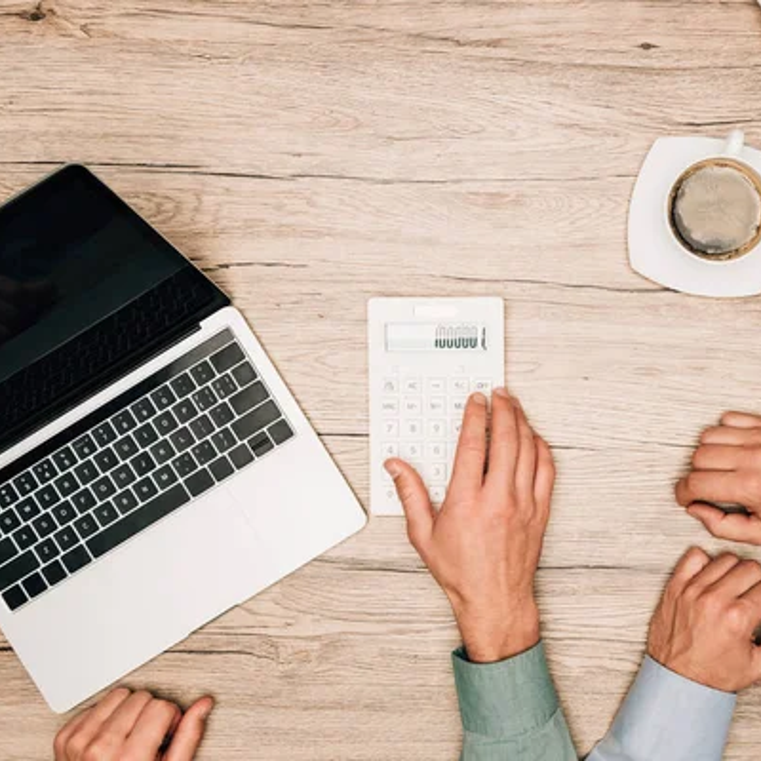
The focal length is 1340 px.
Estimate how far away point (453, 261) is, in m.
1.097
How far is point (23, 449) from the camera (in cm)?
107.4
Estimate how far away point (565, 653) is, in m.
1.102
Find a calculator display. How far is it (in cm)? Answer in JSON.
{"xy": [434, 337], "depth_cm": 108.7}
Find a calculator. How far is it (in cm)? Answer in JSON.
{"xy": [427, 385], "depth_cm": 108.9}
